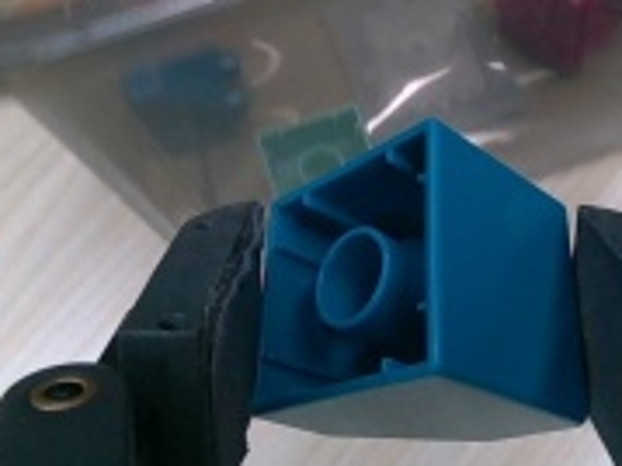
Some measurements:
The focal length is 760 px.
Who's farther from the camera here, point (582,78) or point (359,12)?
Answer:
point (582,78)
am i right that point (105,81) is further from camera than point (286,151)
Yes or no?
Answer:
no
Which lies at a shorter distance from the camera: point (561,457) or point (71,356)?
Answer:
point (561,457)
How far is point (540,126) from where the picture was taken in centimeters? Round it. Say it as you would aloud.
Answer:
twenty-one centimetres
